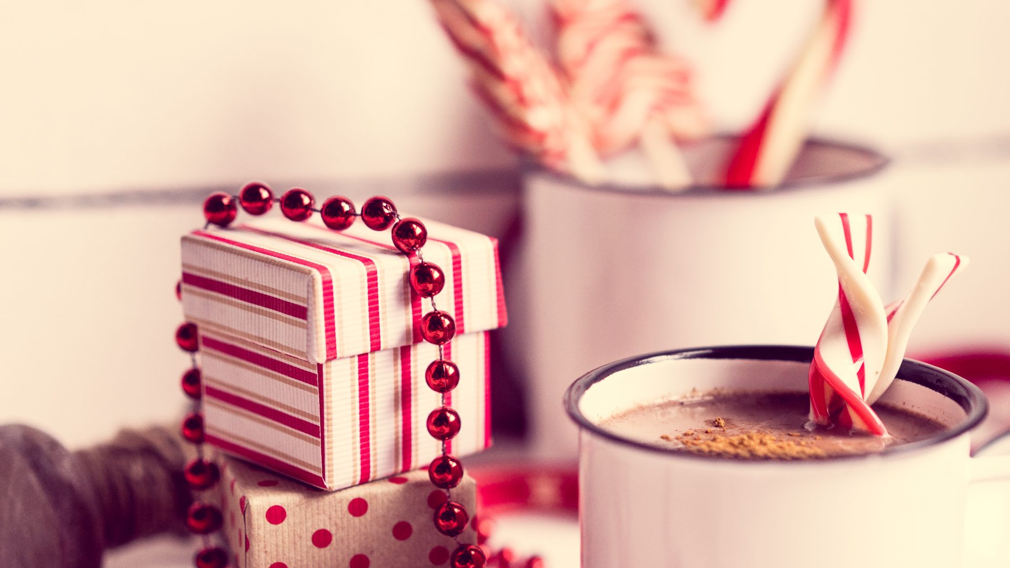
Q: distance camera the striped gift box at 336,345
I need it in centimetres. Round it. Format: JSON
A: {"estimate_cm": 41}
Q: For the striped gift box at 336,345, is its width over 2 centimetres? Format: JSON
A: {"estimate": true}
